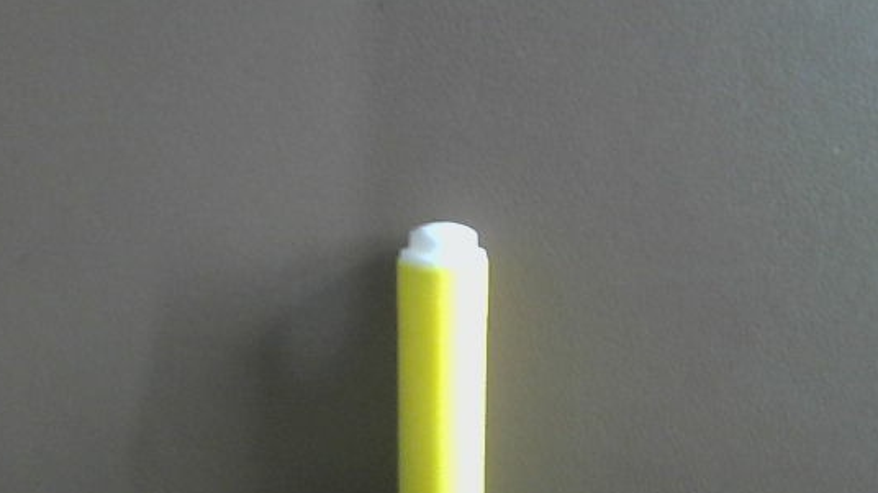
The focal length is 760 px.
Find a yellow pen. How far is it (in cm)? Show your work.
Position in the image: (443, 262)
Endpoints: (398, 421), (484, 421)
Apparent size = 484 - 398 = 86 px
True size ≈ 1.5 cm
Depth = focal length · true size / apparent size = 760 · 1.5 / 86 = 13.3 cm
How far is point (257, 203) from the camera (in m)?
0.141
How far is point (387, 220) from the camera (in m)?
0.142
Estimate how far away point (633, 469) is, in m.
0.147
